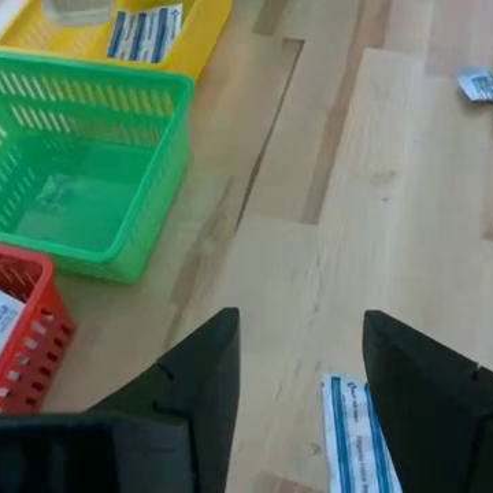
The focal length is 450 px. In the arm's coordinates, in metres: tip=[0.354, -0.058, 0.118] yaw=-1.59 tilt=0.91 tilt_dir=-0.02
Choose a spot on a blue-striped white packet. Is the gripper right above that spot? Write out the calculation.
Blue-striped white packet: at (359, 458)
Spot straight below the gripper: (289, 421)
Gap right in the picture: about 0.029 m
Gap up in the picture: about -0.016 m
Picture right, in the arm's axes = (cos(yaw), sin(yaw)) = (cos(-1.59), sin(-1.59)) = (-0.019, -1.000)
Picture up, in the arm's axes = (-sin(yaw), cos(yaw)) = (1.000, -0.019)
Move = gap right * picture right + gap up * picture up = 0.029 * (-0.019, -1.000) + (-0.016) * (1.000, -0.019) = (-0.017, -0.029) m
Target = tip + move = (0.354, -0.058) + (-0.017, -0.029) = (0.337, -0.087) m
Distance to move = sqrt((-0.017)^2 + (-0.029)^2) = 0.034 m
Lined up (within 0.02 m)? 0.034 >= 0.02, so no
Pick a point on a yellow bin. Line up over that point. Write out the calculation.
Yellow bin: at (36, 36)
Spot straight below the gripper: (289, 421)
Gap right in the picture: about -0.155 m
Gap up in the picture: about 0.222 m
Picture right, in the arm's axes = (cos(yaw), sin(yaw)) = (cos(-1.59), sin(-1.59)) = (-0.019, -1.000)
Picture up, in the arm's axes = (-sin(yaw), cos(yaw)) = (1.000, -0.019)
Move = gap right * picture right + gap up * picture up = -0.155 * (-0.019, -1.000) + 0.222 * (1.000, -0.019) = (0.225, 0.151) m
Target = tip + move = (0.354, -0.058) + (0.225, 0.151) = (0.579, 0.093) m
Distance to move = sqrt(0.225^2 + 0.151^2) = 0.271 m
Lined up before the move (within 0.02 m)? 0.271 >= 0.02, so no
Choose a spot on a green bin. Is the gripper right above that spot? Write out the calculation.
Green bin: at (30, 155)
Spot straight below the gripper: (289, 421)
Gap right in the picture: about -0.164 m
Gap up in the picture: about 0.166 m
Picture right, in the arm's axes = (cos(yaw), sin(yaw)) = (cos(-1.59), sin(-1.59)) = (-0.019, -1.000)
Picture up, in the arm's axes = (-sin(yaw), cos(yaw)) = (1.000, -0.019)
Move = gap right * picture right + gap up * picture up = -0.164 * (-0.019, -1.000) + 0.166 * (1.000, -0.019) = (0.169, 0.161) m
Target = tip + move = (0.354, -0.058) + (0.169, 0.161) = (0.523, 0.103) m
Distance to move = sqrt(0.169^2 + 0.161^2) = 0.233 m
Lined up (within 0.02 m)? 0.233 >= 0.02, so no
